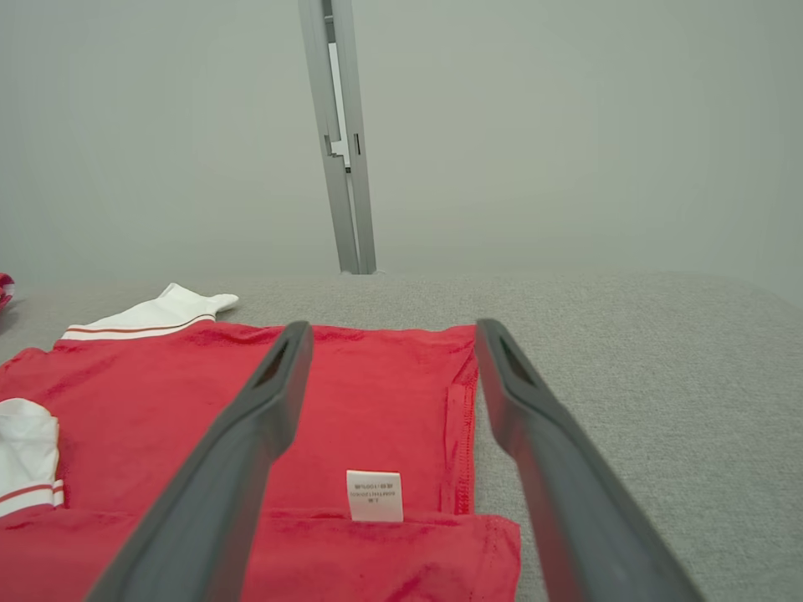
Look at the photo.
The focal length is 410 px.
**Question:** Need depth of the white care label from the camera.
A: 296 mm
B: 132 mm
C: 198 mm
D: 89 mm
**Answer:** C

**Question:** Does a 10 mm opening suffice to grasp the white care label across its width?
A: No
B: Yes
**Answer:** A

